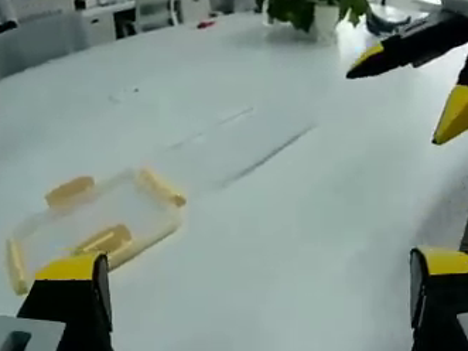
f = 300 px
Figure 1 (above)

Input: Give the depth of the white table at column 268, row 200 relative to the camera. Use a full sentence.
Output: From the lens, the white table at column 268, row 200 is about 0.31 m away.
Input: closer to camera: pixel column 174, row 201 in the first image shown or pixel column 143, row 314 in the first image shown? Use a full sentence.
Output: Of pixel column 174, row 201 in the first image shown and pixel column 143, row 314 in the first image shown, the one in front from the camera's view is pixel column 143, row 314 in the first image shown.
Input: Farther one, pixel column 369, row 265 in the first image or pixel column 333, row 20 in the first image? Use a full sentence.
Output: Comparing how far pixel column 369, row 265 in the first image and pixel column 333, row 20 in the first image are from the camera, the farther is pixel column 333, row 20 in the first image.
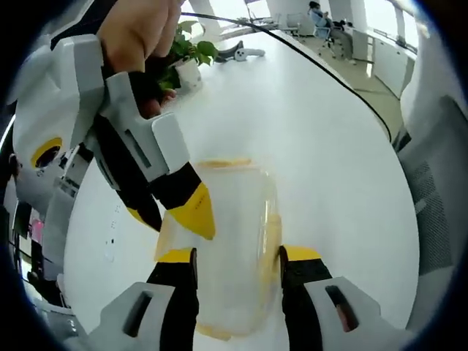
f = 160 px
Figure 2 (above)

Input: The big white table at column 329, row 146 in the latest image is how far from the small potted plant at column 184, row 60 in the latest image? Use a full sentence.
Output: The segment joining the small potted plant at column 184, row 60 in the latest image and the big white table at column 329, row 146 in the latest image has a length of 0.52 m.
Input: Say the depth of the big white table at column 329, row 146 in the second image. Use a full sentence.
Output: From where the picture was taken, the big white table at column 329, row 146 in the second image is about 0.22 m away.
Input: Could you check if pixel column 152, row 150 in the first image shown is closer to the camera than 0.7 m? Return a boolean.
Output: true
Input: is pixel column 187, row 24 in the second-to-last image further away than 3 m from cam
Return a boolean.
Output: false
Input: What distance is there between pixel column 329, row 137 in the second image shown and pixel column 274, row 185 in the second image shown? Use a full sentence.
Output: The Euclidean distance from pixel column 329, row 137 in the second image shown to pixel column 274, row 185 in the second image shown measures 0.13 m.
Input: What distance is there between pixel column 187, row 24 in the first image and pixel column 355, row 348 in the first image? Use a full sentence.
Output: Pixel column 355, row 348 in the first image lies at a distance from pixel column 187, row 24 in the first image of about 1.31 m.
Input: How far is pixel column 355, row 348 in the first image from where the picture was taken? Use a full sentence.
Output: The distance between the camera and pixel column 355, row 348 in the first image comes out to 0.18 m.
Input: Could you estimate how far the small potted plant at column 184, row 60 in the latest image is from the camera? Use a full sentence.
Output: The depth of the small potted plant at column 184, row 60 in the latest image is 0.40 m.
